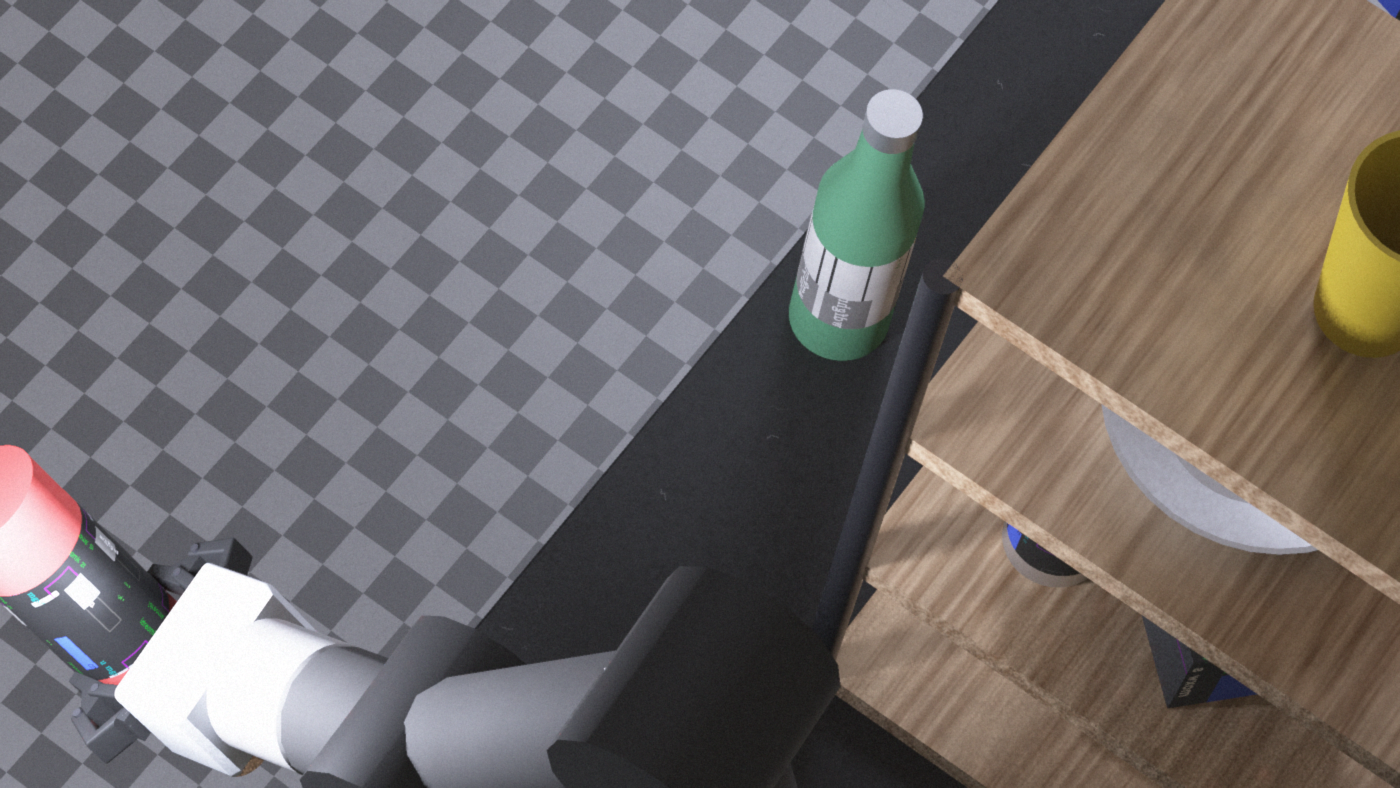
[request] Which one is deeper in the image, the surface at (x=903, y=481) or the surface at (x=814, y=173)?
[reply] surface at (x=814, y=173)
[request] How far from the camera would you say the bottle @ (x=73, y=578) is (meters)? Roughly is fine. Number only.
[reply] 1.7
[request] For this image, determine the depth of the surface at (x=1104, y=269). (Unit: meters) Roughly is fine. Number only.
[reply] 1.6
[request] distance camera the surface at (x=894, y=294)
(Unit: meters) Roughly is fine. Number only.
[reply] 2.1
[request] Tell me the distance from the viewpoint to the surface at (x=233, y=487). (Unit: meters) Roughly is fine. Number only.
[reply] 2.8
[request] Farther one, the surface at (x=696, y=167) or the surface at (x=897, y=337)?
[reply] surface at (x=696, y=167)
